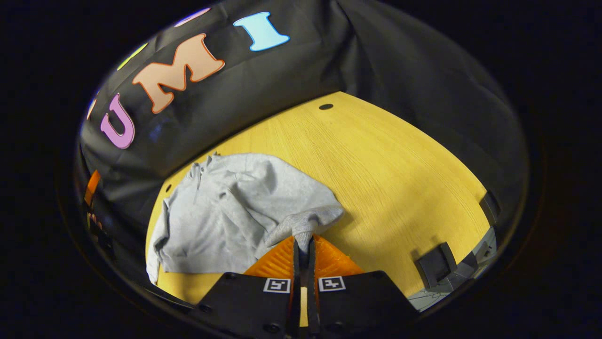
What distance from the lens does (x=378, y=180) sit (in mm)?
249

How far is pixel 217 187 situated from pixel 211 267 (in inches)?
9.21

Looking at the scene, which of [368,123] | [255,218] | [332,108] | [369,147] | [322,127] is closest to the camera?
[255,218]

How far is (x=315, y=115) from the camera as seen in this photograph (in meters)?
0.507

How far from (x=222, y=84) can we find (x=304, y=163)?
524 millimetres

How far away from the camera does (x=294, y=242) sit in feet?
0.394

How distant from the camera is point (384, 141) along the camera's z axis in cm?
30.7

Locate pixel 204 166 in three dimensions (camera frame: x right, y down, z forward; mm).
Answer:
(-369, -29, 498)

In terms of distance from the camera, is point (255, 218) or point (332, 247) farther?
point (255, 218)

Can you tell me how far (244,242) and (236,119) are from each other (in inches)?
22.36

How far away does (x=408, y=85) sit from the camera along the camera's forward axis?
1.445 feet

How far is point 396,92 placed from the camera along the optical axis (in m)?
0.526

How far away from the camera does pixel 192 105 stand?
46.4 centimetres

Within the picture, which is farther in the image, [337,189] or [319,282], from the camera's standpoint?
[337,189]

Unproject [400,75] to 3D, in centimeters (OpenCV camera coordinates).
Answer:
(45.6, -50.8, 42.9)

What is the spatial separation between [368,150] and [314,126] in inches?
8.24

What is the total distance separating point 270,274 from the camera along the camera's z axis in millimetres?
72

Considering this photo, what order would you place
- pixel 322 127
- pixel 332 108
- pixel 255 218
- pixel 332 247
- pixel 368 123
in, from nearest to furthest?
pixel 332 247, pixel 255 218, pixel 368 123, pixel 322 127, pixel 332 108

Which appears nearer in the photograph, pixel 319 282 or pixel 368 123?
pixel 319 282

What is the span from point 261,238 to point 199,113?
63.0 cm

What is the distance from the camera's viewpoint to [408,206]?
0.637 ft

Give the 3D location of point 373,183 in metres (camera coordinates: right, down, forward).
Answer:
(0.130, 0.022, 0.249)

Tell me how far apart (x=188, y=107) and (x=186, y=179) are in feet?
1.164
